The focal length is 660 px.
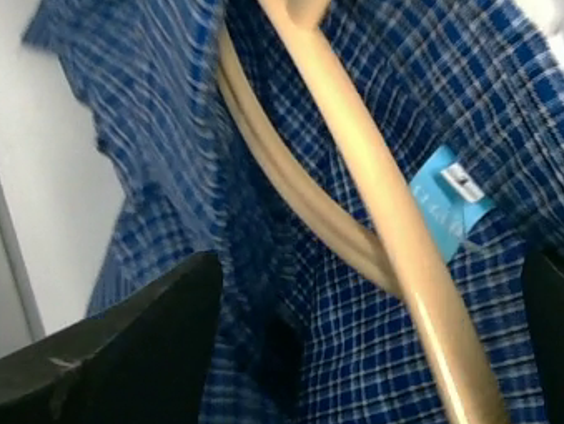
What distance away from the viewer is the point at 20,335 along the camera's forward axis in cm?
44.0

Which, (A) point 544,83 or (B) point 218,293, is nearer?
(A) point 544,83

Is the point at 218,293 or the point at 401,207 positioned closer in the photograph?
the point at 401,207

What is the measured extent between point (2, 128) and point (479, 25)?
1.388ft

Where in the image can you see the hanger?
[390, 175]

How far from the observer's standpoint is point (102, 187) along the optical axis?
0.46 meters

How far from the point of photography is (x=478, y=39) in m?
0.13

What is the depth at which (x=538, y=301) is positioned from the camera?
0.13 meters

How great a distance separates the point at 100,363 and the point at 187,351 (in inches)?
1.48

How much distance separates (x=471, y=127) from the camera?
13.7 centimetres

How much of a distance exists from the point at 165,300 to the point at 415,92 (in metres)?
0.07

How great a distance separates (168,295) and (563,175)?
77 mm

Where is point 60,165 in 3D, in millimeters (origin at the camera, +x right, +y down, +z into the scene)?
(-150, -33, 466)

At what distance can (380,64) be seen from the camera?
15.4 cm

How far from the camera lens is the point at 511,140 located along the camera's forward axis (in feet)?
0.42

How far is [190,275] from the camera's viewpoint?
0.433 ft

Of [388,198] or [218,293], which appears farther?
[218,293]

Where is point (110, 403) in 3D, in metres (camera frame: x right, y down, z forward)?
(-0.023, 0.026, 0.094)
